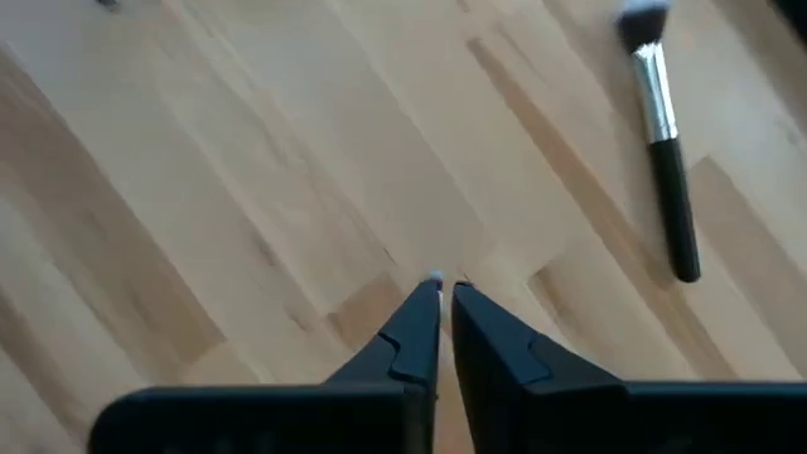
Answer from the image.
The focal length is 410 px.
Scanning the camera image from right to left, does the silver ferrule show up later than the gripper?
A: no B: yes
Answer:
A
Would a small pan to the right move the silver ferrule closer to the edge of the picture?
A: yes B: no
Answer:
B
